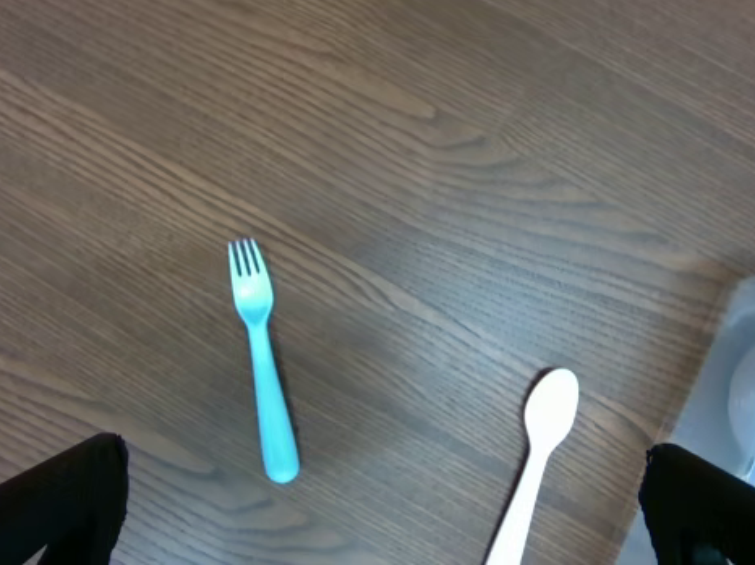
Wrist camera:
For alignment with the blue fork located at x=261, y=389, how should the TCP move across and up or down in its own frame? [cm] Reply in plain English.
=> Move the gripper 8.1 centimetres left and 14.2 centimetres down.
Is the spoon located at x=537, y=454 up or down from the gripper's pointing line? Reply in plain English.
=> For pointing at the spoon located at x=537, y=454, the required vertical shift in the tool frame is down.
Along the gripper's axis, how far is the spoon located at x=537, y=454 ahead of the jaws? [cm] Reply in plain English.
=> I'd say 18.7 centimetres.
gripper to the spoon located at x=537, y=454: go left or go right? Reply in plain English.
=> Should be right.
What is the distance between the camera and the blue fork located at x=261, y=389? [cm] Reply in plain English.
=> Around 33.7 centimetres.
